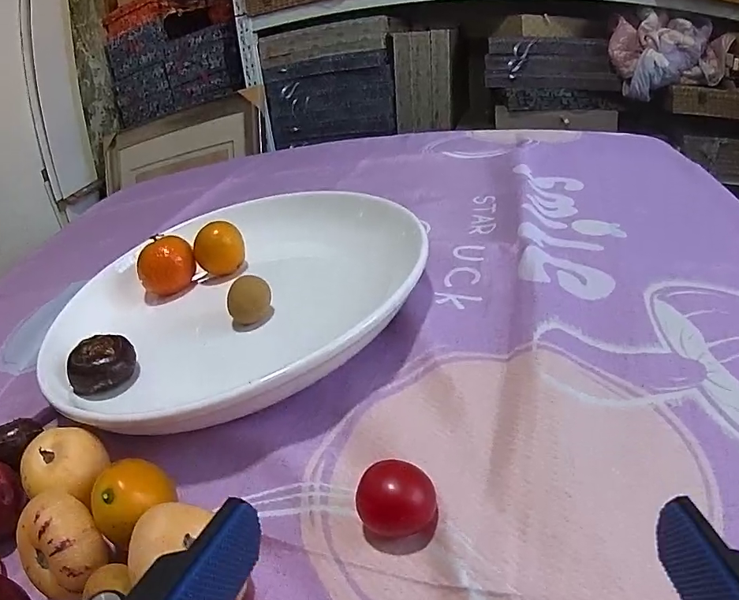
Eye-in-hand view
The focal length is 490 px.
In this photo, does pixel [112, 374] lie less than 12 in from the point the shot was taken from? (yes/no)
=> yes
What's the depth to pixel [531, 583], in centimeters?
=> ~12.9 cm
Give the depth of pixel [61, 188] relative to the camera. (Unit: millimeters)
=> ~1396 mm
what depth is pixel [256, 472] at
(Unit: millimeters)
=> ~192 mm
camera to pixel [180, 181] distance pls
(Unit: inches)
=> ~28.6 in
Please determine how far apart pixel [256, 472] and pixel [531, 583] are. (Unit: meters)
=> ~0.119 m
